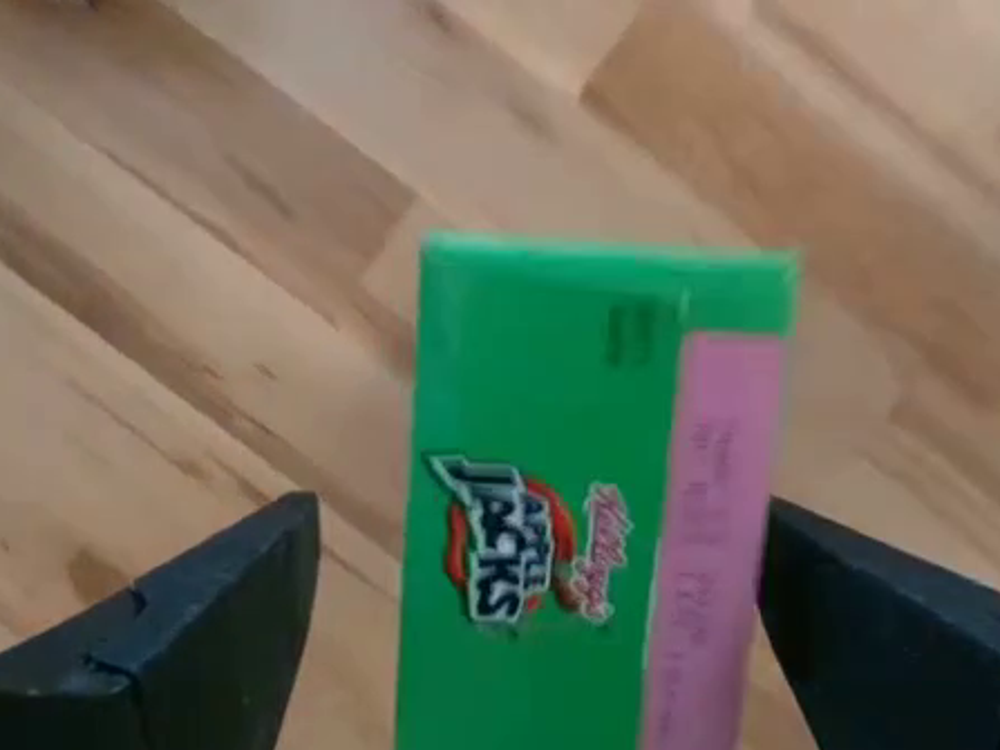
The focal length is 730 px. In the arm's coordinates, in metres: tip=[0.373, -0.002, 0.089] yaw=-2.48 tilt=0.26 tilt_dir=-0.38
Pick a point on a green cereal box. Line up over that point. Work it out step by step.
Green cereal box: pixel (602, 348)
Going straight down, the gripper lands at: (541, 525)
Offset right in the picture ≈ 0.008 m
Offset up in the picture ≈ 0.028 m
Picture right, in the arm's axes = (cos(yaw), sin(yaw)) = (cos(-2.48), sin(-2.48)) = (-0.789, -0.614)
Picture up, in the arm's axes = (-sin(yaw), cos(yaw)) = (0.614, -0.789)
Move = offset right * picture right + offset up * picture up = 0.008 * (-0.789, -0.614) + 0.028 * (0.614, -0.789) = (0.011, -0.027) m
Target = tip + move = (0.373, -0.002) + (0.011, -0.027) = (0.384, -0.029) m
Length of the move = sqrt(0.011^2 + (-0.027)^2) = 0.029 m
Lined up to begin with (within 0.02 m)? 0.029 >= 0.02, so no
